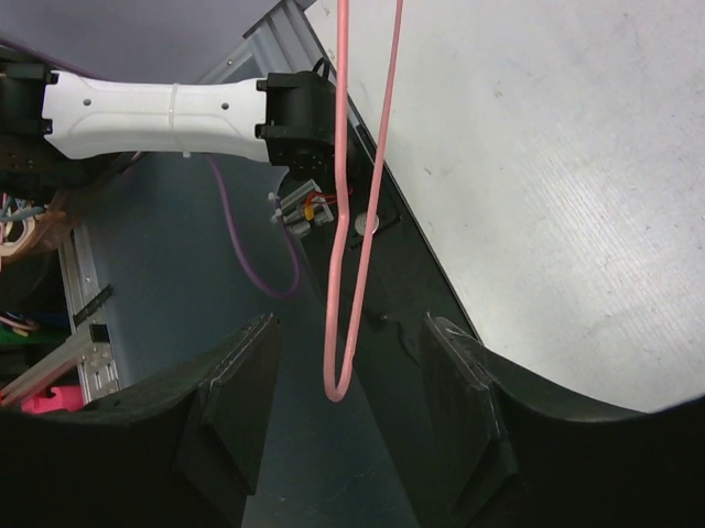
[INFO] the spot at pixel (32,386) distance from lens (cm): 70
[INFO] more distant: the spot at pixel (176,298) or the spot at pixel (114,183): spot at pixel (114,183)
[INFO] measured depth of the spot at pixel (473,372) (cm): 9
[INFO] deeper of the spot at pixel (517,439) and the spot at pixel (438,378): spot at pixel (438,378)
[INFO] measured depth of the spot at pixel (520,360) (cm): 40
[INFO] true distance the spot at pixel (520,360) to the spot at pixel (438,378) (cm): 31
